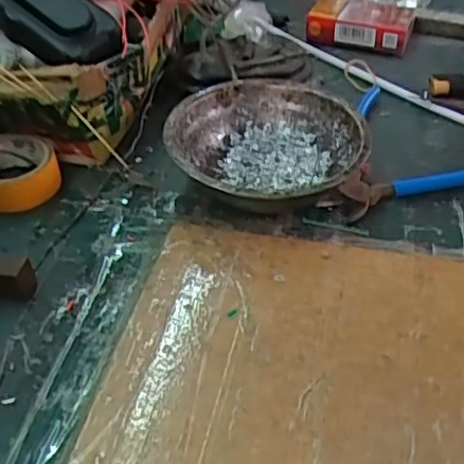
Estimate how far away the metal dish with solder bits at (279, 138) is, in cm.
41.7
